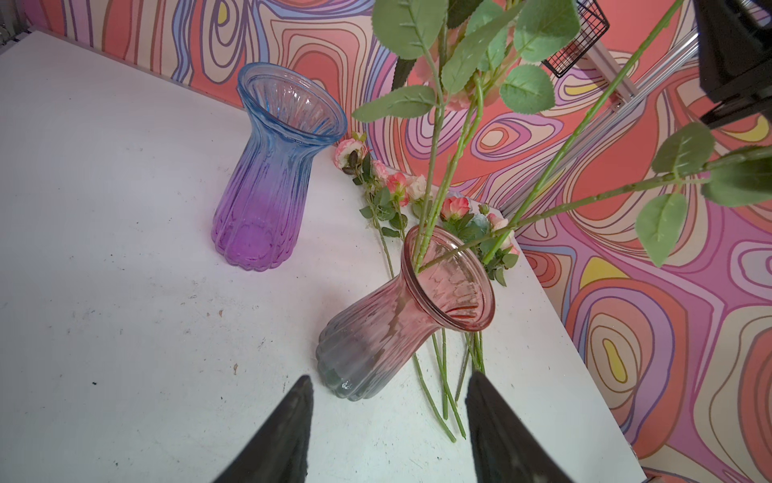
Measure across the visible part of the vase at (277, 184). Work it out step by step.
Actual size ≈ 22.6 cm
Edge pixels: (263, 270), (297, 74)
Apparent size = √((297 − 263)² + (270 − 74)²) = 199 px
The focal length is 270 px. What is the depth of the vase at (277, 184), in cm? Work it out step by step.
Depth = focal length × actual size / apparent size = 270 × 22.6 / 199 = 30.7 cm
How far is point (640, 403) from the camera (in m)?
0.62
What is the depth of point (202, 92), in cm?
53.9
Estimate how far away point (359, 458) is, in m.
0.31
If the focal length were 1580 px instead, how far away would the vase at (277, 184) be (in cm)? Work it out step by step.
Depth = focal length × actual size / apparent size = 1580 × 22.6 / 199 = 179.4 cm
